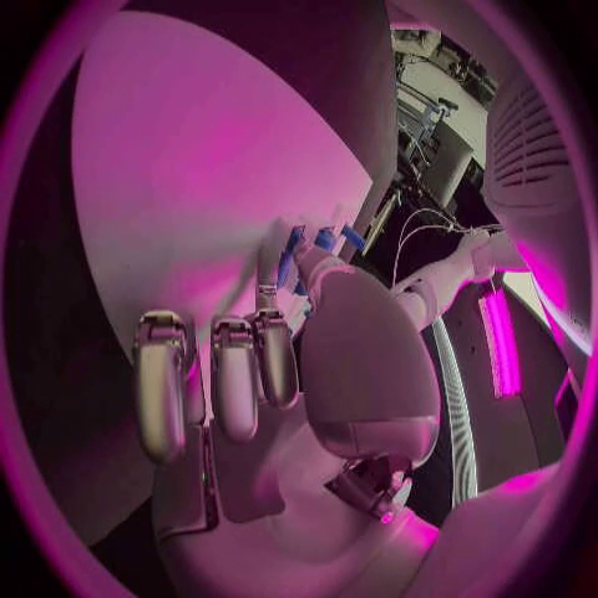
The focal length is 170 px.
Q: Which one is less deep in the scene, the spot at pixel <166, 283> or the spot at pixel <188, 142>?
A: the spot at pixel <188, 142>
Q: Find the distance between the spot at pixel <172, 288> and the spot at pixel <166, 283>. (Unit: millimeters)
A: approximately 5 millimeters
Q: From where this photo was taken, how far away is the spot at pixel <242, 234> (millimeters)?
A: approximately 97 millimeters
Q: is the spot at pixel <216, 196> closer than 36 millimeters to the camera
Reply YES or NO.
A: NO
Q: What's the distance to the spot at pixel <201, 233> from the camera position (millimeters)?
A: approximately 72 millimeters
